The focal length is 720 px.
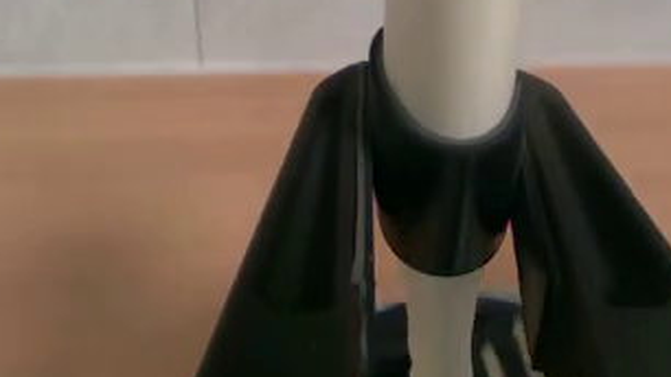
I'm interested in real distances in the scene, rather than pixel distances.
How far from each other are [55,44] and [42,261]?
23.0cm

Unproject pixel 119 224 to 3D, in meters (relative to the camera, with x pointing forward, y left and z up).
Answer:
(0.498, 0.145, -0.023)

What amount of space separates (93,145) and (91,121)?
2.8 cm

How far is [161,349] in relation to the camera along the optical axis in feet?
1.42

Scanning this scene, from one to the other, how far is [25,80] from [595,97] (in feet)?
1.65

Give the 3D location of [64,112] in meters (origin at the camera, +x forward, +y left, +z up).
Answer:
(0.575, 0.213, 0.061)

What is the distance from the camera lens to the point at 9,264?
0.47 meters

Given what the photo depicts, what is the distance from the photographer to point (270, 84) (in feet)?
2.05

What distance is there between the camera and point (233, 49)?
0.64 meters

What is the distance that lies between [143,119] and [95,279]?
15.8 cm

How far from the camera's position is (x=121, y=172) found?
1.751 feet

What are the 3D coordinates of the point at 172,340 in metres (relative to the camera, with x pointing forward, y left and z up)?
(0.438, 0.095, -0.089)

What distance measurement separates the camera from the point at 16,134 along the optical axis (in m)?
0.55

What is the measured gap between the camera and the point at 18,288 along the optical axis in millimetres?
457

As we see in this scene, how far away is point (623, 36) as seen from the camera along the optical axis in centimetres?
69.5

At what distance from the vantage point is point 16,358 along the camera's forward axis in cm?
42.3
